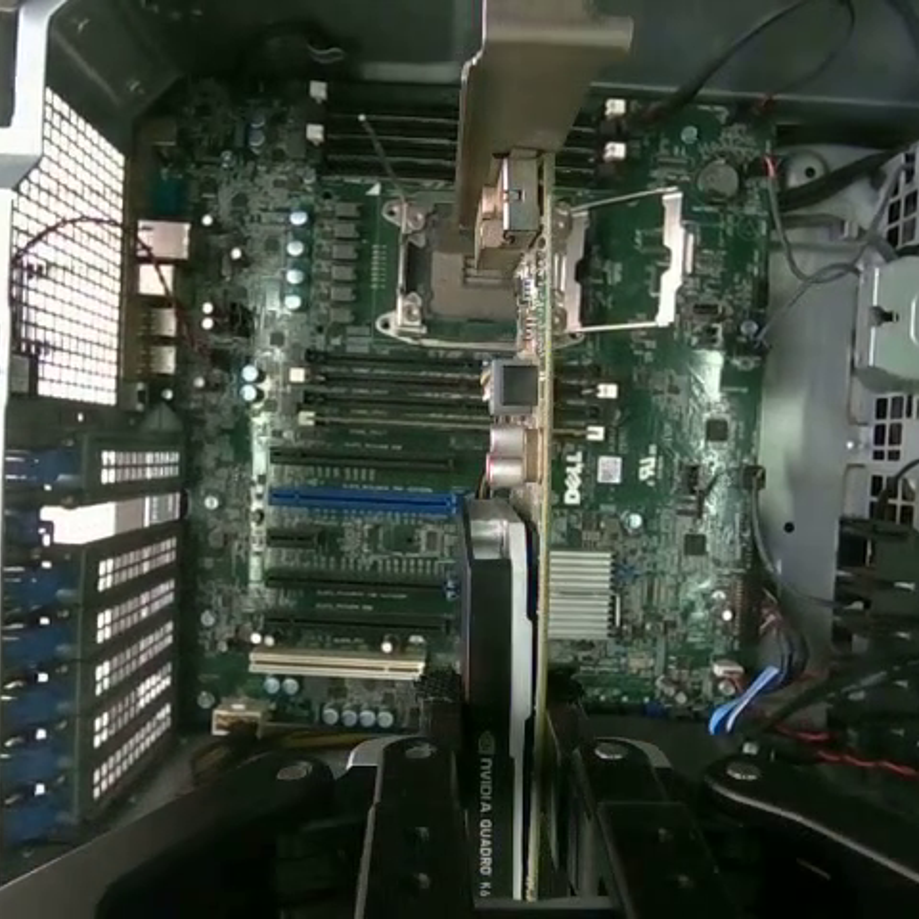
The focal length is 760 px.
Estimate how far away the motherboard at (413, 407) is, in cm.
38.1
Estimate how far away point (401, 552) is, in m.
0.379
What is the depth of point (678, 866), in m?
0.079
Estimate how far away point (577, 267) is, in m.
0.365
